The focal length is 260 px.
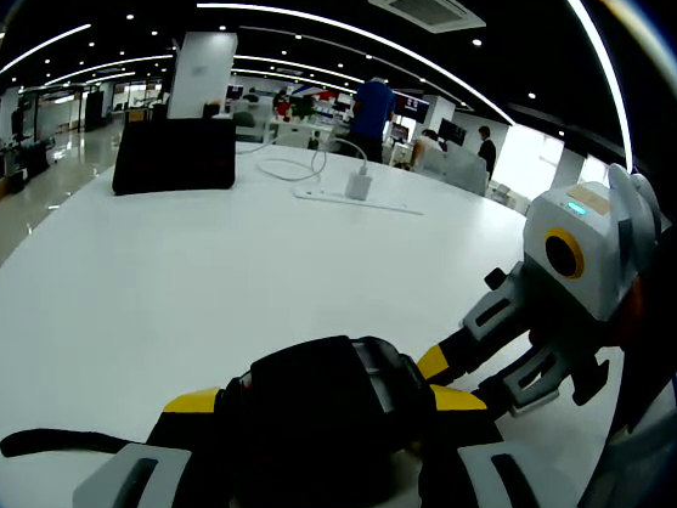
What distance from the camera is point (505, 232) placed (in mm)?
731

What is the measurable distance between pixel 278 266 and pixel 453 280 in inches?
9.24

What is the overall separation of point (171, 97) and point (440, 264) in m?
5.86

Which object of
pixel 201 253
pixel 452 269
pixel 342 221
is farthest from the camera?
pixel 342 221

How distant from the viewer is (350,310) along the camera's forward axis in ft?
0.76

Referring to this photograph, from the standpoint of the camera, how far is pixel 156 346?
140 millimetres

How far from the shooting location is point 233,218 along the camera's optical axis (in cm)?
33.0

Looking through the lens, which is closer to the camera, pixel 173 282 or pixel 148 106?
pixel 173 282

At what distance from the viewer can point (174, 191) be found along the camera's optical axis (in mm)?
364

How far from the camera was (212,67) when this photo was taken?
373.9 centimetres

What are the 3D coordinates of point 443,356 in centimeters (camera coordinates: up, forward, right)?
(-6.5, 14.7, 6.7)

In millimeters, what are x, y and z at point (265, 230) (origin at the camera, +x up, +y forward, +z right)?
(31, 321, -93)

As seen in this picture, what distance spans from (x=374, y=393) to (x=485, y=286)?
346mm

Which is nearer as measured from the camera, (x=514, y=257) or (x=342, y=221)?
(x=342, y=221)

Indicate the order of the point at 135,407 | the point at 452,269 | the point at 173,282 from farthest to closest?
the point at 452,269
the point at 173,282
the point at 135,407

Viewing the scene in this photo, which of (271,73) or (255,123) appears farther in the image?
(271,73)

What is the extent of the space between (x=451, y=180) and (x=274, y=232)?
149.8 centimetres

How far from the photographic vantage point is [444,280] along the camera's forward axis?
0.33 metres

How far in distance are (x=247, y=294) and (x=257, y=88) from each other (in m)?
6.79

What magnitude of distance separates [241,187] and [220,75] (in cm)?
540.7

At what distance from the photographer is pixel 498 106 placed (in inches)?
171.62

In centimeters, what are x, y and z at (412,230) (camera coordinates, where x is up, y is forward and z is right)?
(4.4, 46.3, 13.6)

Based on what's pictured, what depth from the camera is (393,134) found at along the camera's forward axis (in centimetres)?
382.4
